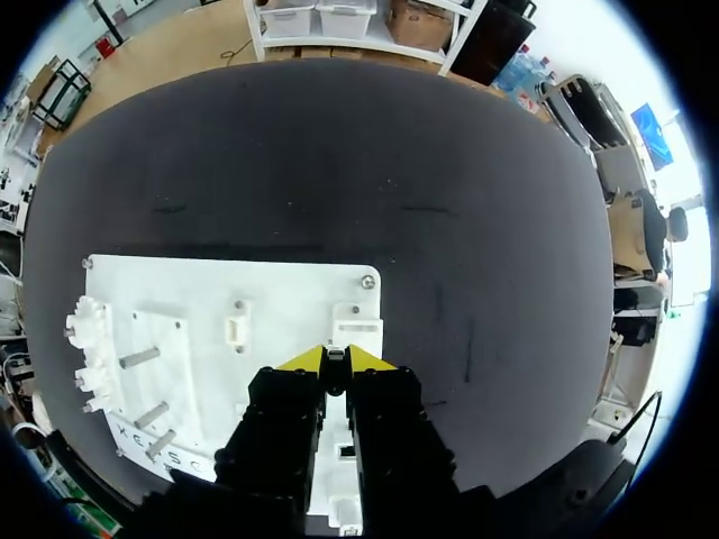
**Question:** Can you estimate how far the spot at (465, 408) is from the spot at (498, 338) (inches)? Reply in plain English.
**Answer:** It comes to 2.7 in.

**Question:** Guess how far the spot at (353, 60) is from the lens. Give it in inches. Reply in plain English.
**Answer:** It's about 7.5 in away.

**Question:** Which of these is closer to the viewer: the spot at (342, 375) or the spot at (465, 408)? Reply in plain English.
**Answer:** Pretty sure it's the spot at (342, 375).

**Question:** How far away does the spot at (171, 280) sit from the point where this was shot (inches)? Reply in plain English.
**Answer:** Its depth is about 5.7 in.

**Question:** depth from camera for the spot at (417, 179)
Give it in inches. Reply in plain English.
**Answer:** I'd estimate 7.1 in.

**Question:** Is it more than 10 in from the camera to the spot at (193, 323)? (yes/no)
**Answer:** No

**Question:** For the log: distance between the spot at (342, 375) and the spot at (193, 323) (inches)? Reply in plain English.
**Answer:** Roughly 4.7 in in a straight line.

